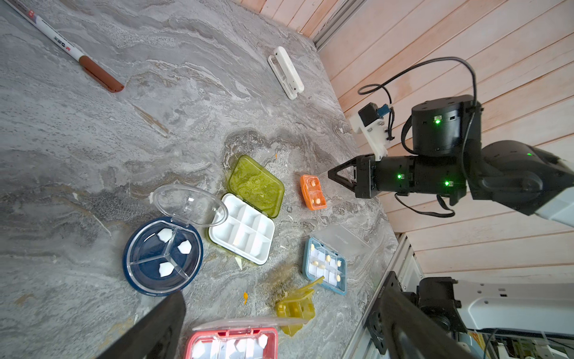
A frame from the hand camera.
Operator: Is the orange pillbox less than 200 millimetres away from the gripper tips or not?
Robot: no
